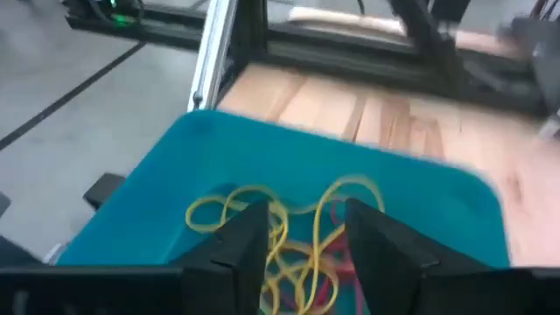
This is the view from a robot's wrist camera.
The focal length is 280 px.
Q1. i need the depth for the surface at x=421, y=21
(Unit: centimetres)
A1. Maybe 25.4 cm.

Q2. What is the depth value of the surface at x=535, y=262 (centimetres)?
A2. Somewhere near 18.6 cm.

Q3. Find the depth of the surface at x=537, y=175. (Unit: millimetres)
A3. Estimated at 231 mm.

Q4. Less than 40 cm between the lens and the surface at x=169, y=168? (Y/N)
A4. Y.

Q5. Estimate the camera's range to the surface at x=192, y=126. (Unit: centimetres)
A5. Roughly 18.0 cm from the viewpoint.

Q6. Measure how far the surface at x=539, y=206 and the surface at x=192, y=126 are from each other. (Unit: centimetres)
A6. Approximately 25.9 cm.

